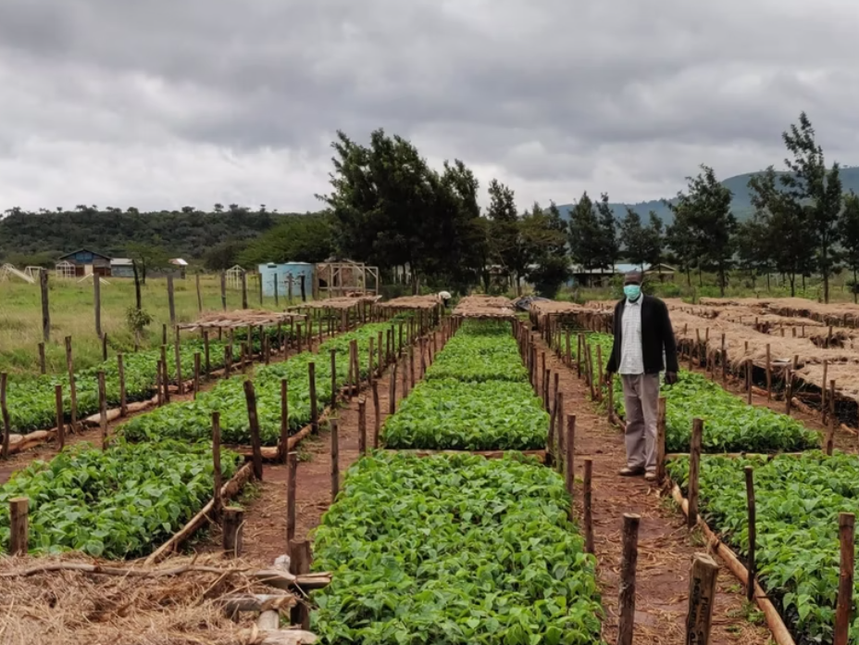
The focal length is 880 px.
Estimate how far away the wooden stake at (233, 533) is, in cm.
477.3
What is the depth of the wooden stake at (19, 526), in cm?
501.6
